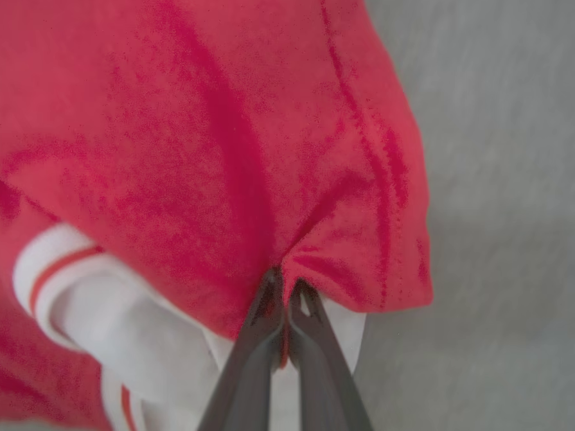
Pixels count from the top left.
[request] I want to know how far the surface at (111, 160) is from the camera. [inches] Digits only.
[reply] 4.1
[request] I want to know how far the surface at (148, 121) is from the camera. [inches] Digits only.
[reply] 4.0
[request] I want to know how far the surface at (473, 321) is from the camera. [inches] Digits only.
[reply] 4.8
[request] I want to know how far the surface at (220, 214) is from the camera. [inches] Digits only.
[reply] 4.2
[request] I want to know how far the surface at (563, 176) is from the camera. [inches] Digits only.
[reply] 4.4
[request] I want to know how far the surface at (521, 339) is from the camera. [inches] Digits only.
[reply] 4.9
